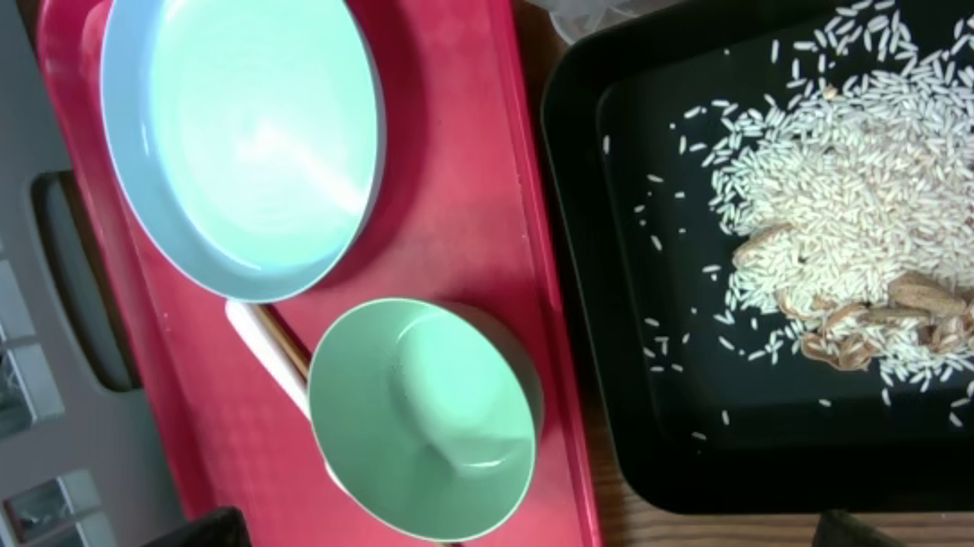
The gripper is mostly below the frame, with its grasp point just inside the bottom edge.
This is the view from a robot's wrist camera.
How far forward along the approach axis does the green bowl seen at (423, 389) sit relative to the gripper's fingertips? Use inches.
Around 7.8 in.
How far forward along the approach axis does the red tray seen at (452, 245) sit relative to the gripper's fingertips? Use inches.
Around 8.1 in.
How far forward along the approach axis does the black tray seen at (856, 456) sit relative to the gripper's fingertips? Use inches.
Around 4.9 in.
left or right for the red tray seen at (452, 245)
Left.
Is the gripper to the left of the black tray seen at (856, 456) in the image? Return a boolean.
True
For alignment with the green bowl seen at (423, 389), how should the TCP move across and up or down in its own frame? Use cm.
Left 5.7 cm and down 9.1 cm.
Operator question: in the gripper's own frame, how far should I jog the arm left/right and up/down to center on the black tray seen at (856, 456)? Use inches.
Right 5.3 in and down 3.1 in.
